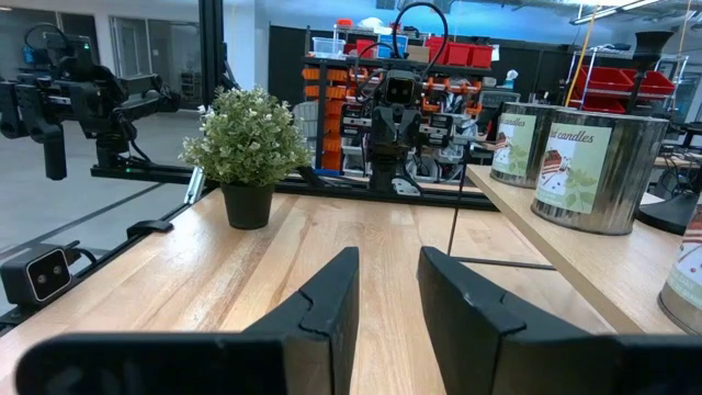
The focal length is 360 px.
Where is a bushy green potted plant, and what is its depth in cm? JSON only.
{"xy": [247, 153], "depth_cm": 50.2}
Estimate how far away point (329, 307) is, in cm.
6.7
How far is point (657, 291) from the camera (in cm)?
20.0
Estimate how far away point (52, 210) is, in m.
2.774
